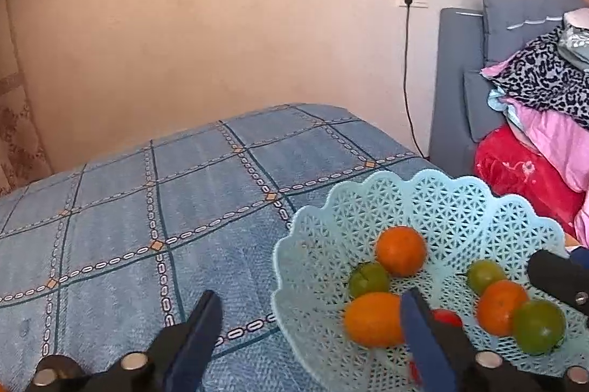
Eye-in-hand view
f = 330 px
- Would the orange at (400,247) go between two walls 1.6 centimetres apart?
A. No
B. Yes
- A
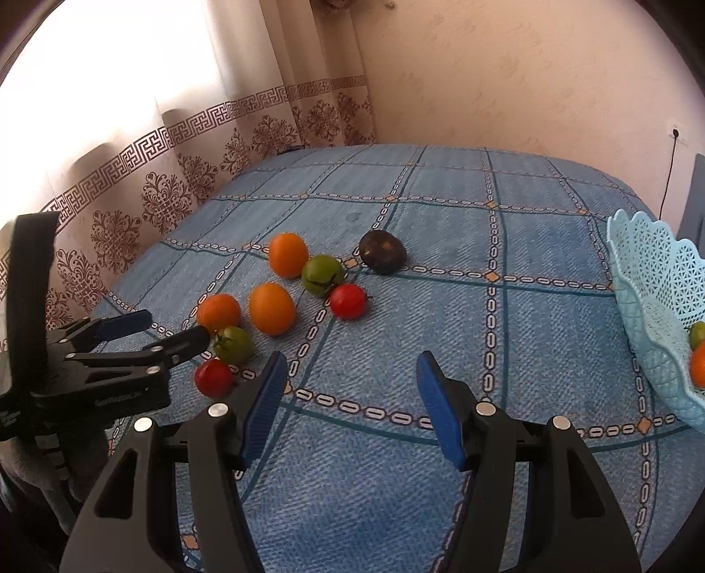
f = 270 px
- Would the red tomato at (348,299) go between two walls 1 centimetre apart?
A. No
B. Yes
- A
